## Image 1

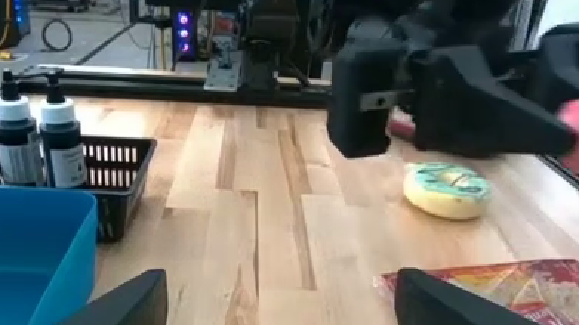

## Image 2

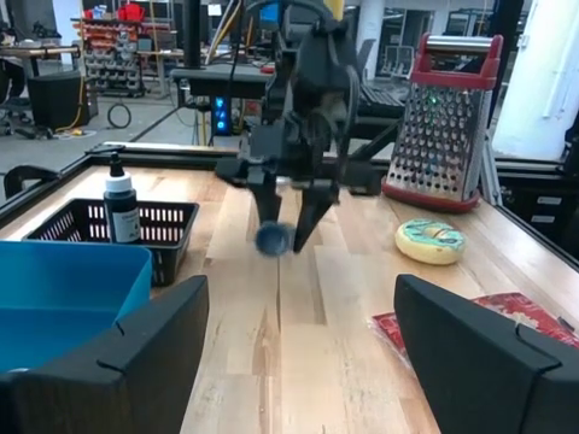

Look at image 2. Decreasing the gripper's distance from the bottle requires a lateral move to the left.
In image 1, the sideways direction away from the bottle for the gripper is right.
